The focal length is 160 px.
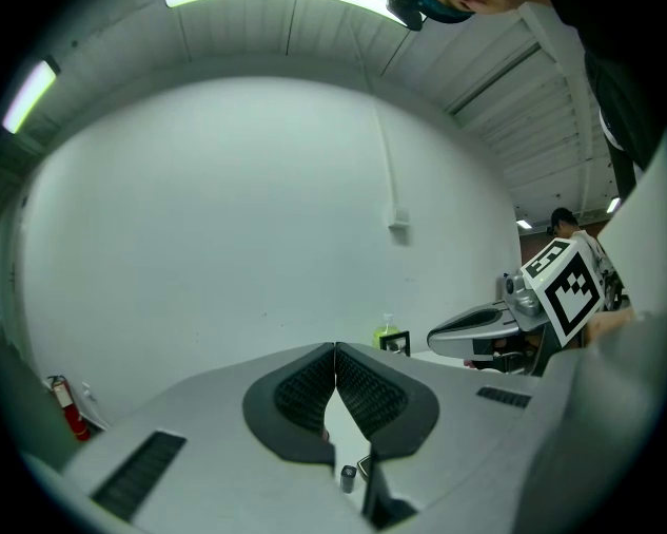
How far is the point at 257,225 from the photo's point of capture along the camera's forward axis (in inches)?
20.41

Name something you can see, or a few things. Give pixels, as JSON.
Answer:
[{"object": "cylinder", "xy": [347, 478]}]

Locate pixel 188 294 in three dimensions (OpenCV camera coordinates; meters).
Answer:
(-0.505, 0.098, 0.437)

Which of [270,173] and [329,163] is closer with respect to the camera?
[270,173]

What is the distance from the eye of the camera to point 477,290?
82.2cm

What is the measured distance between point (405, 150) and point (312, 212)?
2.232ft

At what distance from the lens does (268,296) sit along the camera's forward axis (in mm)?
514

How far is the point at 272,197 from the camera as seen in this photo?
536 millimetres

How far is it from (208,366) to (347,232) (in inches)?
28.58

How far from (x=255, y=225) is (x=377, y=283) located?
1.669 feet

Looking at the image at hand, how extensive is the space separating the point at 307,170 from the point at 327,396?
0.687 m

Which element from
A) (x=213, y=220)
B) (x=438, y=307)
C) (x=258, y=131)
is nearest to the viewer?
(x=213, y=220)

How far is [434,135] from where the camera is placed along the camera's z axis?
2.766 feet

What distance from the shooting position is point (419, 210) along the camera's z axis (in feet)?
2.353

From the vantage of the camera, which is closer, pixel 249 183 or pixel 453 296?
pixel 249 183

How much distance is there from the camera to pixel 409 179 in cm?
71.7

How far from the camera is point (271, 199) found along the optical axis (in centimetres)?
53.5

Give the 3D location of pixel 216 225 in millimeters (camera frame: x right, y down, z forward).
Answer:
(-412, -146, 478)
